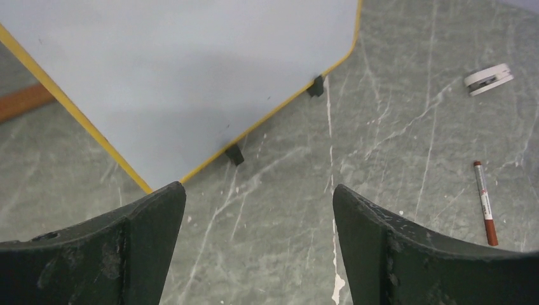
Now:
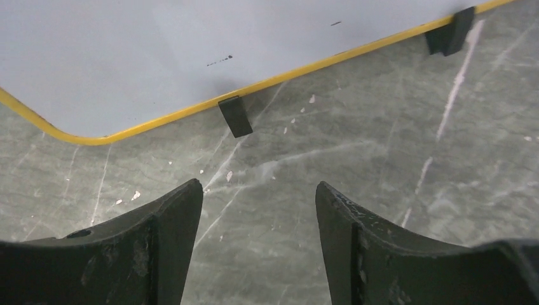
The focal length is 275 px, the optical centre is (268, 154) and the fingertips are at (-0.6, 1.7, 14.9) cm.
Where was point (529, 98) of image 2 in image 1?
[361, 105]
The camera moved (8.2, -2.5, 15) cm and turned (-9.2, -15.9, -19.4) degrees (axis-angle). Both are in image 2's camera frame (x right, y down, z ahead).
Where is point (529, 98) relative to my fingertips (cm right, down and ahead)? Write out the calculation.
Match in image 1: (361, 105)
Lens distortion: small
With the camera's turn undone = (361, 105) rotated by (9.2, 15.9, 19.4) degrees = (484, 102)
Disparity in x = 484 - 529 = -45 px
Pixels from centre = 484 - 268 = 216 px
Depth = (focal length × move right - pixels from centre × move ahead) / disparity = (275 × 8.2 - 216 × 15) / (-45) = (2255 - 3240) / (-45) = -985 / (-45) = 21.9 cm
Right of the camera ≈ 21.1 cm
Down from the camera ≈ -4.5 cm
From the fingertips = (right, down, depth) - fingertips = (21.1, -4.5, 21.9) - (-0.6, 1.7, 14.9) = (21.7, -6.2, 7.0) cm
Is that point where the fingertips would close? no
